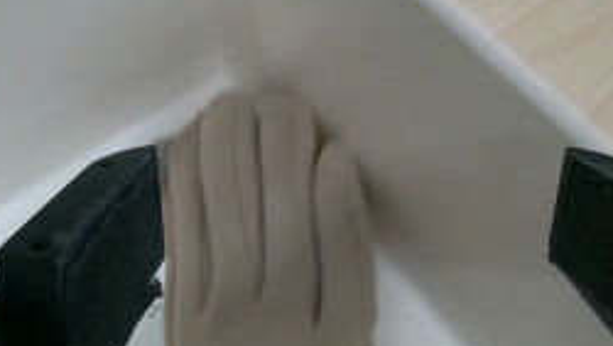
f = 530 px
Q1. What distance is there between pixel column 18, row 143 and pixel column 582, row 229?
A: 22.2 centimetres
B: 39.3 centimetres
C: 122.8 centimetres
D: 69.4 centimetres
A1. A: 22.2 centimetres

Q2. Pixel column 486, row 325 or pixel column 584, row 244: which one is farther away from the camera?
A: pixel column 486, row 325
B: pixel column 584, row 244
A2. A: pixel column 486, row 325

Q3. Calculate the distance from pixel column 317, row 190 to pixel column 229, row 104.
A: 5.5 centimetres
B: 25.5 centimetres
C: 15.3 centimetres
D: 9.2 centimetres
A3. A: 5.5 centimetres

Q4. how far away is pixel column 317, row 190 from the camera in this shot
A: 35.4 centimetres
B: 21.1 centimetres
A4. B: 21.1 centimetres

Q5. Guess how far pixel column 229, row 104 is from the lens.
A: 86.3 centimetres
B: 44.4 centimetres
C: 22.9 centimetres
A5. C: 22.9 centimetres

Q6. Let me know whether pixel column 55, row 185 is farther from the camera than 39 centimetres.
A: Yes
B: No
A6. B: No

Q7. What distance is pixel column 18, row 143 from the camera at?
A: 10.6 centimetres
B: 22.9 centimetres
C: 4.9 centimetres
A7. B: 22.9 centimetres

